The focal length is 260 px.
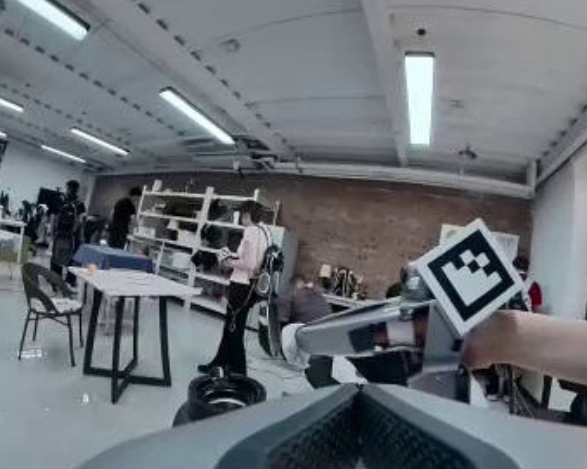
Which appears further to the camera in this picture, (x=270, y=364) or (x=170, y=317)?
(x=170, y=317)

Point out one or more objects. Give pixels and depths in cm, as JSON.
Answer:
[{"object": "black cup", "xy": [222, 393], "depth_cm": 30.7}]

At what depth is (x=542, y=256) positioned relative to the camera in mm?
2175

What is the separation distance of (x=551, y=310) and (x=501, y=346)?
2976 mm

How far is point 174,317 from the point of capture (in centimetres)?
339.1

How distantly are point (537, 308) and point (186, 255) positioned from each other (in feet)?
15.791

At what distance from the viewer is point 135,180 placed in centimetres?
574.2

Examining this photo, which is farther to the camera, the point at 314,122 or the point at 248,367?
the point at 314,122

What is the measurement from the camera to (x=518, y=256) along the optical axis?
255.4 cm

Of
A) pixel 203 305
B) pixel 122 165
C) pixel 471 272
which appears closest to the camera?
pixel 471 272

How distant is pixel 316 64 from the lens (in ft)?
7.485

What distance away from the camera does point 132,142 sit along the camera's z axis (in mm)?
5041

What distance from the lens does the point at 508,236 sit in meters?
2.586

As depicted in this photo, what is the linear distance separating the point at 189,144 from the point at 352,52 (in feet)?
11.182

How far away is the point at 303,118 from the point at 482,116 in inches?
82.75

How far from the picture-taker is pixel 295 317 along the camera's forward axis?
2.448 metres

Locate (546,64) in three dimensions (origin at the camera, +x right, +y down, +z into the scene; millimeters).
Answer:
(1807, -1396, 1242)

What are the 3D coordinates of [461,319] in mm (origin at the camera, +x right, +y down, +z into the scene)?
(114, 58, 150)
